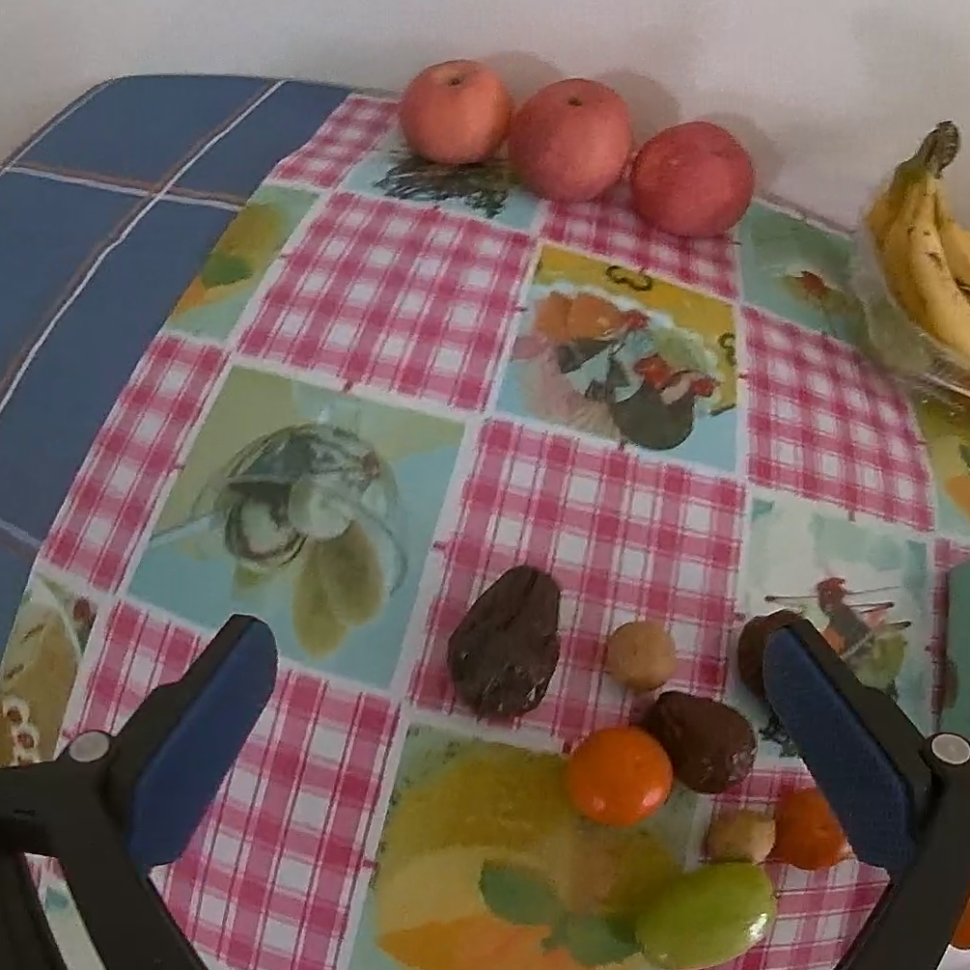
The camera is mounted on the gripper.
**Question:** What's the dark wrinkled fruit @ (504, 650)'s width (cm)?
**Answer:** About 3.6 cm

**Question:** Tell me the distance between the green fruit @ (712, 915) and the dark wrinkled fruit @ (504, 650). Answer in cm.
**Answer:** About 11.9 cm

